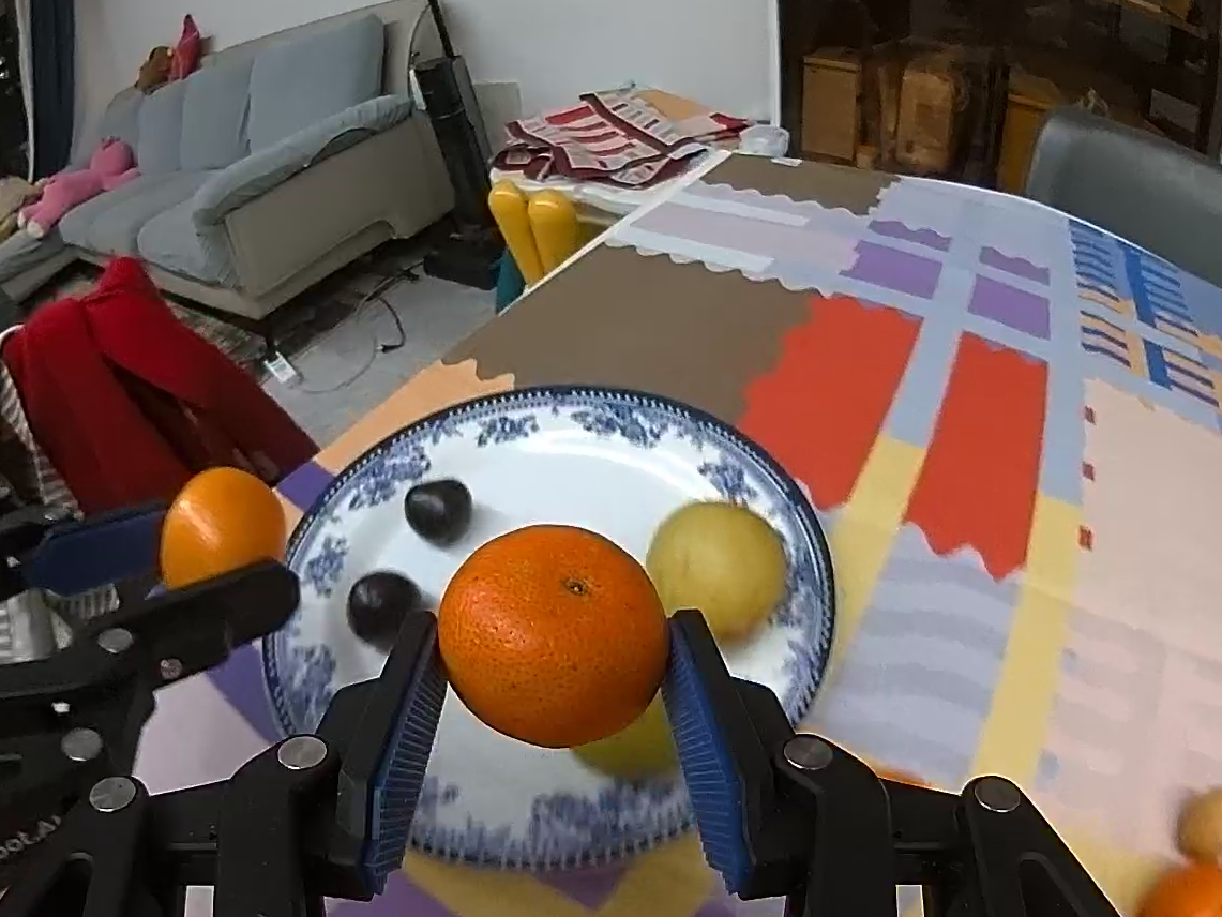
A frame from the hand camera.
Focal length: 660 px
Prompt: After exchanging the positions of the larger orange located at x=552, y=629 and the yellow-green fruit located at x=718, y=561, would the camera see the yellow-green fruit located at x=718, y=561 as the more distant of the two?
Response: no

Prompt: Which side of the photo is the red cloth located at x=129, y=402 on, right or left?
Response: left

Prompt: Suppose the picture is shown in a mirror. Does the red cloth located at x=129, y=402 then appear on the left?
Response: no

